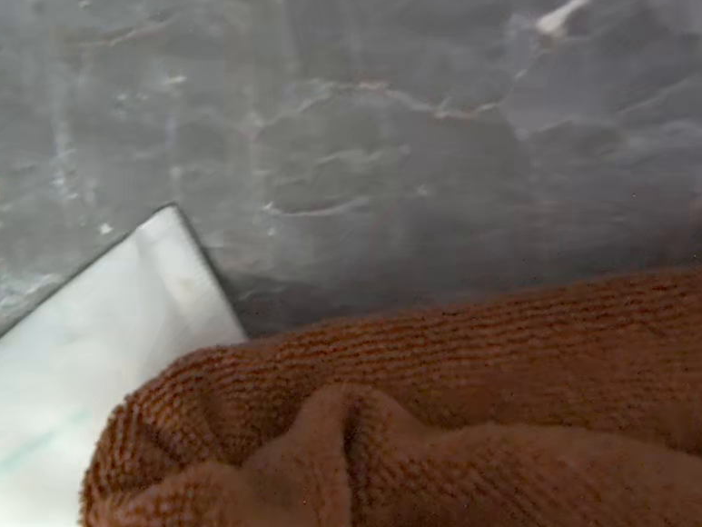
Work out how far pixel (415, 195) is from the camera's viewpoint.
108 mm
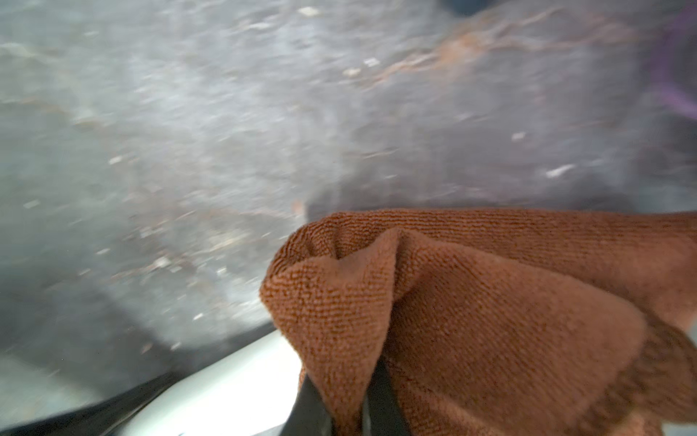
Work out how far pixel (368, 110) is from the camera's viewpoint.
93 mm
